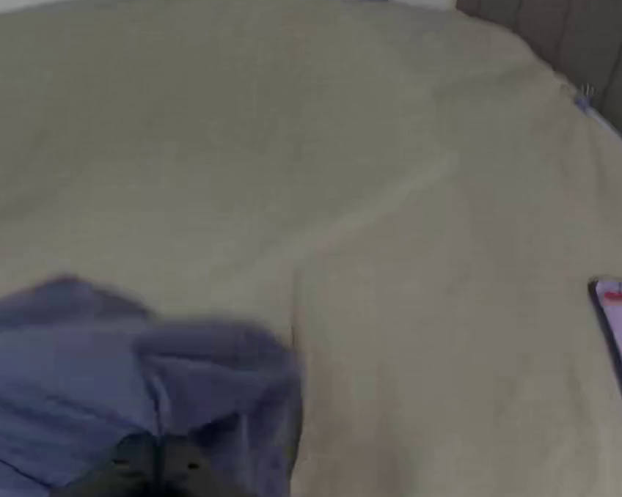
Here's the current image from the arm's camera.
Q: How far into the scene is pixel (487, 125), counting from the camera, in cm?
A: 46.9
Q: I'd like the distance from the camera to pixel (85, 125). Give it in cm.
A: 37.7
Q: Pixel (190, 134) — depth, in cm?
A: 38.6
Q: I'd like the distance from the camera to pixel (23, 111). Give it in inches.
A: 15.2
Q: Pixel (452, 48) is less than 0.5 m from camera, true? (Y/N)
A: N.
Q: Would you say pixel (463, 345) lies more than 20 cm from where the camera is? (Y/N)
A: Y.
